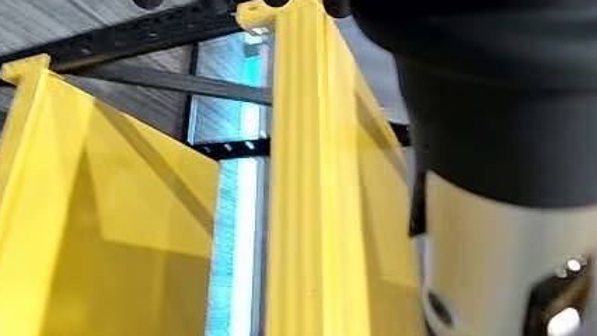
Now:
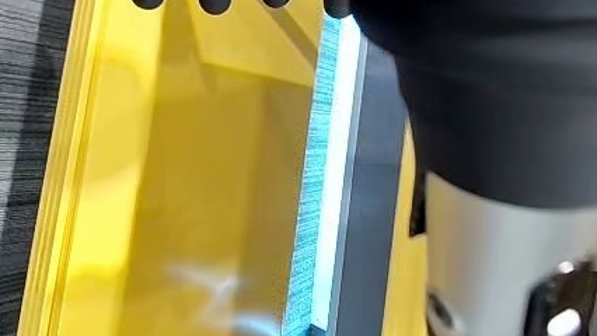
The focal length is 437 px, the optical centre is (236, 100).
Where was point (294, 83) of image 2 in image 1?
[193, 254]
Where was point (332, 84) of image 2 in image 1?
[231, 253]
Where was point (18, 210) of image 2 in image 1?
out of view
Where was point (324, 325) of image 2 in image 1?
out of view
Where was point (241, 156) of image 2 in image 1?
out of view
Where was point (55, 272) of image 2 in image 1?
out of view
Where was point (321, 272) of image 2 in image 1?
out of view
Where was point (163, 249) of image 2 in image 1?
out of view
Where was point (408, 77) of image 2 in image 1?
on the gripper
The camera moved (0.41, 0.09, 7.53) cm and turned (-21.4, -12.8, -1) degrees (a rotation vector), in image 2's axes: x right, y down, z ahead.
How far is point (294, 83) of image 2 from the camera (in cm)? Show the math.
Same point in image 1: (193, 254)
Lens distortion: small
Without the rotation = (193, 254) rotated by (21.4, 12.8, 1) degrees = (291, 85)
Parallax in x = 291 - 294 = -3 px, too small to triangulate
Estimated depth ≈ 68.0 cm
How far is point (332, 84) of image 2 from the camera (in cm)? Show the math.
Same point in image 1: (231, 253)
Lens distortion: small
Without the rotation = (231, 253) rotated by (21.4, 12.8, 1) degrees = (327, 85)
Parallax in x = 327 - 332 = -5 px, too small to triangulate
Estimated depth ≈ 108.4 cm
